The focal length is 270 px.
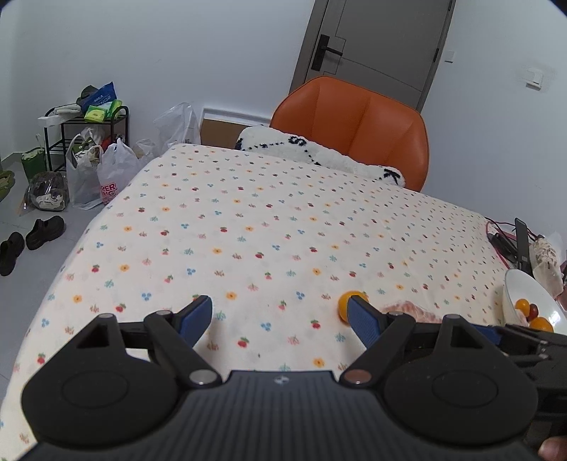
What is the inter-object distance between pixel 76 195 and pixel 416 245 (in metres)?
1.64

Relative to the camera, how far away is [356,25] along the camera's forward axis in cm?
112.4

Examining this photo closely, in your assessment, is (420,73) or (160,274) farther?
(420,73)

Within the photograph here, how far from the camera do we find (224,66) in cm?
127.6

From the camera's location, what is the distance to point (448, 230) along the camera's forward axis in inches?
15.18

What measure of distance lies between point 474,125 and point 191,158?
138.2cm

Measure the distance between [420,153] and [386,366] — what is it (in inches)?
28.48

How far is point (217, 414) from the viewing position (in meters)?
0.05

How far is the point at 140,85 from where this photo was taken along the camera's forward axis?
1.27 metres

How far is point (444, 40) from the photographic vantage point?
1114 millimetres

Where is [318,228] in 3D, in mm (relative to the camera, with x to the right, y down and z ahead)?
(41, -10, 288)

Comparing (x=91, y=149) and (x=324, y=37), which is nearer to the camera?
(x=91, y=149)

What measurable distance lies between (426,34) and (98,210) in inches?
90.64

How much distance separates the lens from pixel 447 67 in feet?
3.78

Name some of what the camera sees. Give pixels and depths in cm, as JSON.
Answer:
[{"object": "white fluffy cushion", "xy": [319, 153], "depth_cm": 67.7}]

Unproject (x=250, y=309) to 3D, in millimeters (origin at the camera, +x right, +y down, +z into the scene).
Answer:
(-22, 52, 185)

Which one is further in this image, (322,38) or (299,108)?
(322,38)

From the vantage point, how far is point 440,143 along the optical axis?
127.8 centimetres
